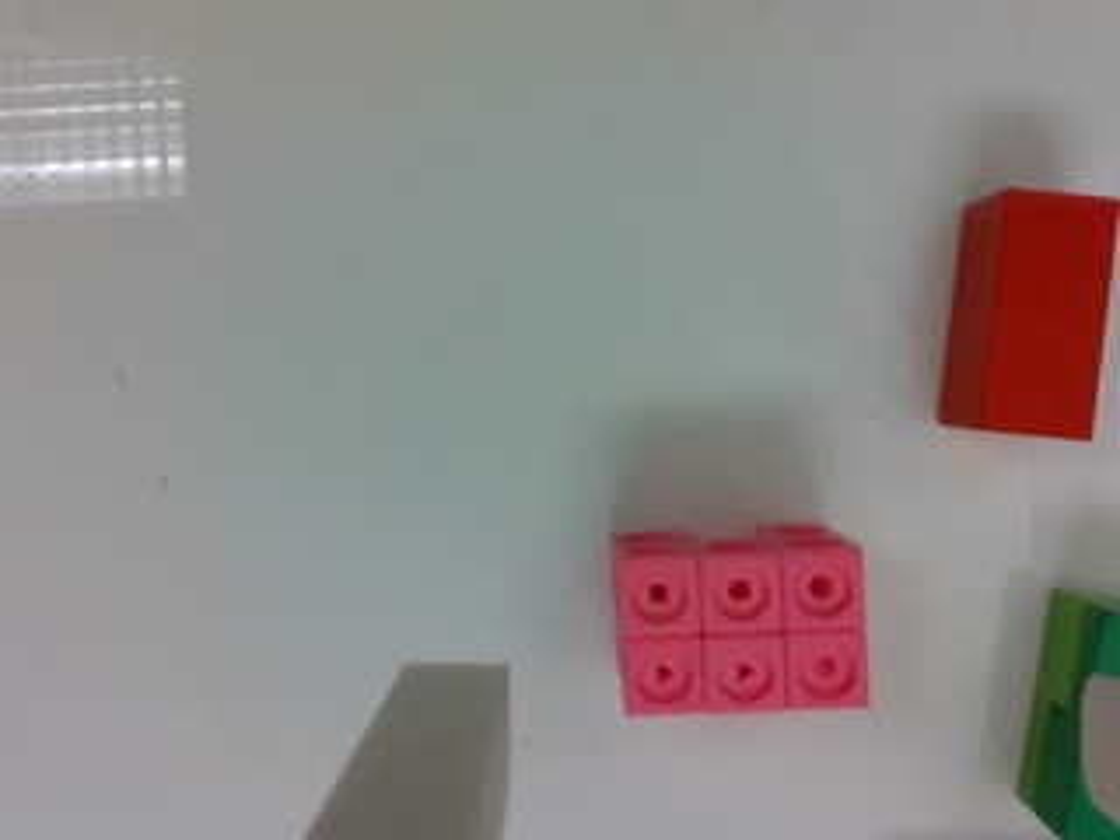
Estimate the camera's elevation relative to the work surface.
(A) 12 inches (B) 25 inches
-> (A)
